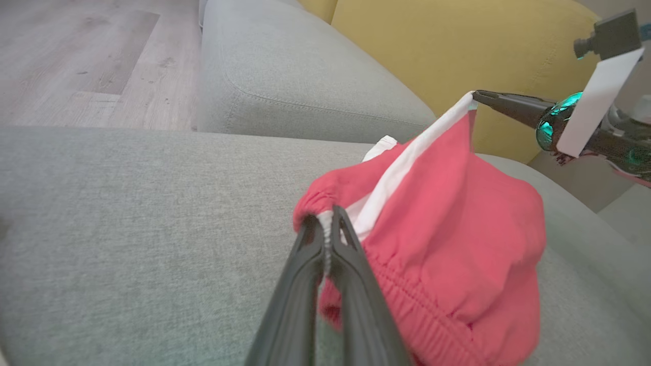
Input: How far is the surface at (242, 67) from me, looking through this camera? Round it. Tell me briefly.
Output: The camera sees the surface at (242, 67) at a depth of 45 centimeters.
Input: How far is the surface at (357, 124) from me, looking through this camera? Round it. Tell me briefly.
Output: The camera sees the surface at (357, 124) at a depth of 50 centimeters.
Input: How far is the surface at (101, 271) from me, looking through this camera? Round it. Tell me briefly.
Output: The camera sees the surface at (101, 271) at a depth of 11 centimeters.
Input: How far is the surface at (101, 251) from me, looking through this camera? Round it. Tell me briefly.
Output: The camera sees the surface at (101, 251) at a depth of 12 centimeters.
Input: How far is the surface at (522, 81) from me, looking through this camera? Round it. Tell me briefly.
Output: The camera sees the surface at (522, 81) at a depth of 54 centimeters.
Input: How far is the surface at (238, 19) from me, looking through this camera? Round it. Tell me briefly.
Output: The camera sees the surface at (238, 19) at a depth of 66 centimeters.
